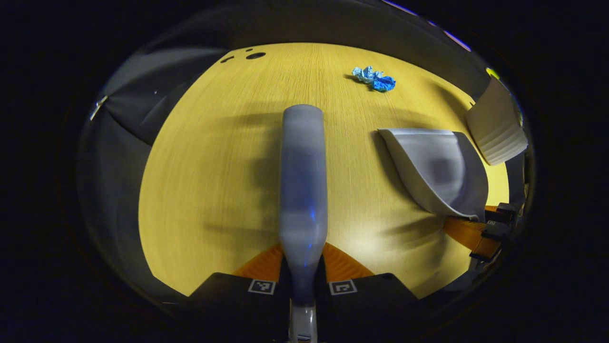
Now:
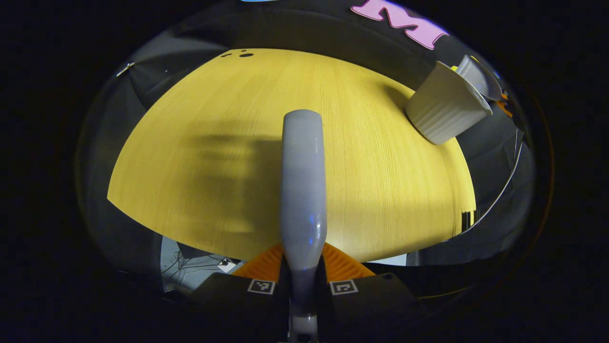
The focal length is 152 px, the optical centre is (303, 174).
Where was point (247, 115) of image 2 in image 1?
hidden
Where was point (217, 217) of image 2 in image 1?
hidden
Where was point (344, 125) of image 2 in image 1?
hidden
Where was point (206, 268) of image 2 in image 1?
hidden
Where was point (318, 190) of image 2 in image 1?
moved
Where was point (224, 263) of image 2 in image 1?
hidden
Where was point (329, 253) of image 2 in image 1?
on the gripper
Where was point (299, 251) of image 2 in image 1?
on the gripper
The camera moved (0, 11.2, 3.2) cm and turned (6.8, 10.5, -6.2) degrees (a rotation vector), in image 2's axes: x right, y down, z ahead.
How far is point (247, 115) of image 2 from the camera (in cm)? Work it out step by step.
Match in image 1: hidden, so can't triangulate
Estimated depth ≈ 22.6 cm
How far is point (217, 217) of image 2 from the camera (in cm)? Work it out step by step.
Match in image 1: hidden, so can't triangulate
Estimated depth ≈ 16.3 cm
